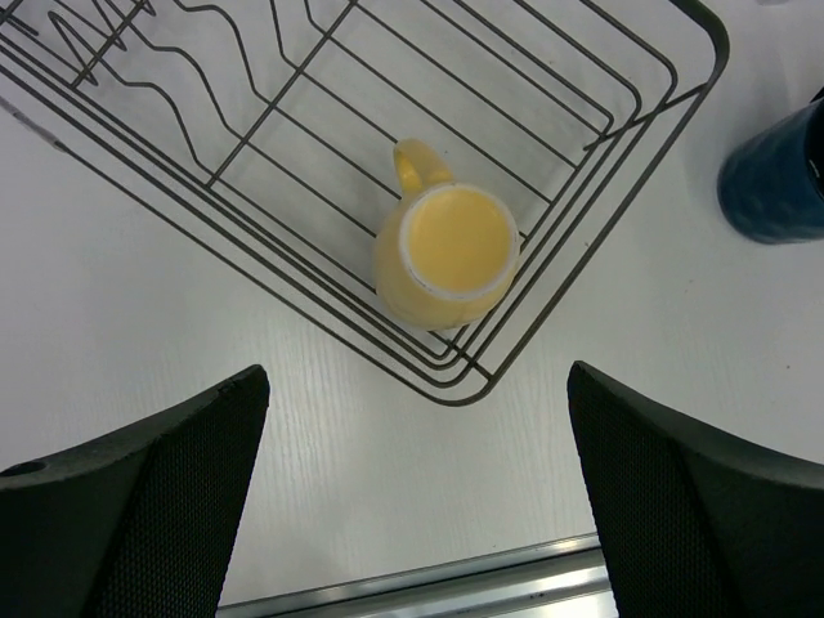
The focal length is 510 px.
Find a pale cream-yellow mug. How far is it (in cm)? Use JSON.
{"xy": [447, 245], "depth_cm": 23.2}
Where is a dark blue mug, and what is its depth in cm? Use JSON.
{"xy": [770, 183], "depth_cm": 32.1}
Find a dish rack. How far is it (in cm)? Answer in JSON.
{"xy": [247, 119], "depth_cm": 34.6}
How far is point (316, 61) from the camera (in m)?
0.352
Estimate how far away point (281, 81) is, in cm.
34.9
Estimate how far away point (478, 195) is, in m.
0.234
